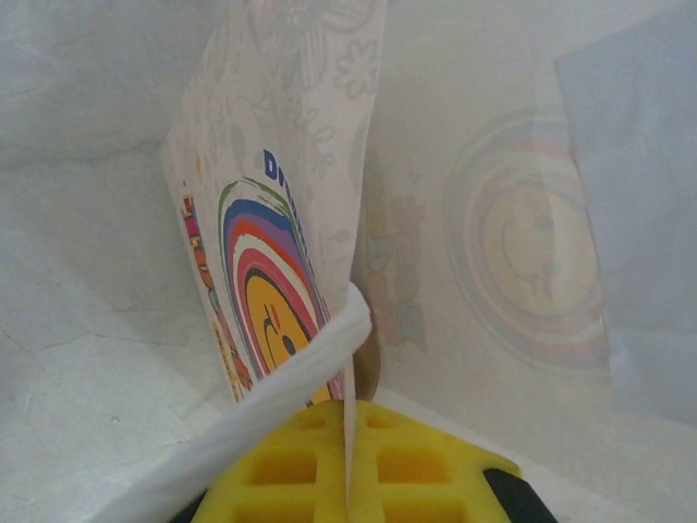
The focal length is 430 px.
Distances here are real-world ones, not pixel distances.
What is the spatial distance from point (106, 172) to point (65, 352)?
0.405 ft

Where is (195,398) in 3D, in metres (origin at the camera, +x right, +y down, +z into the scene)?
(-0.104, 0.096, 0.303)

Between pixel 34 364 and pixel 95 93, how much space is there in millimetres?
187

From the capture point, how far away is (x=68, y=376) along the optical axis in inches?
10.80

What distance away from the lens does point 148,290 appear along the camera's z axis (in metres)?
0.298

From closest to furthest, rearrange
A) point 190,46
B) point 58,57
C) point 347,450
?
1. point 347,450
2. point 58,57
3. point 190,46

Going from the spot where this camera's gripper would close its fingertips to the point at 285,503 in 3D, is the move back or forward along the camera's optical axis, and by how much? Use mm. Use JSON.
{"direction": "back", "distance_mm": 35}

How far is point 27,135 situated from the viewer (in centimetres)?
27.9

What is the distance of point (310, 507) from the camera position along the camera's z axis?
2.20 inches

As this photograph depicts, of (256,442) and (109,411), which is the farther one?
(109,411)

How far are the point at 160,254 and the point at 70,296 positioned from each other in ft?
0.205

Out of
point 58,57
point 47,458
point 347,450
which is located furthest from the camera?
point 58,57

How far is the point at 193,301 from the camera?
12.17 inches

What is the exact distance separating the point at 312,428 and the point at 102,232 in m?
0.271

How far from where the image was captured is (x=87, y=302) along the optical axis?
11.14 inches

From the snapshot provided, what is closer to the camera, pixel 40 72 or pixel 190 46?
pixel 40 72

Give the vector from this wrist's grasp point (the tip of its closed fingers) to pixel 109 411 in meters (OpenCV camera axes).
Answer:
(-0.155, 0.063, 0.189)

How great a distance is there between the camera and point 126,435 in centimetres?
28.4

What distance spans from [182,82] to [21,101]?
0.105 meters

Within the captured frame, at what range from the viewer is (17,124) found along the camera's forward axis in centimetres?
27.7

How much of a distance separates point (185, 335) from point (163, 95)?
17.7 cm

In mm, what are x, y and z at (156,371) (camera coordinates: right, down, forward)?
(-129, 75, 295)

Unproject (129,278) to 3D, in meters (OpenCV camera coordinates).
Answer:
(-0.147, 0.011, 0.294)

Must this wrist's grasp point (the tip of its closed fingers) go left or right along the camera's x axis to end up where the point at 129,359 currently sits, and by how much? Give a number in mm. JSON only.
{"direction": "left", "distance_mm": 146}

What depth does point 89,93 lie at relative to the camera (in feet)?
0.970

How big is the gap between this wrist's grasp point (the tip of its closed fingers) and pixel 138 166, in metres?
0.277

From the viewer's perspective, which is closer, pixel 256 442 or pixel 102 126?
pixel 256 442
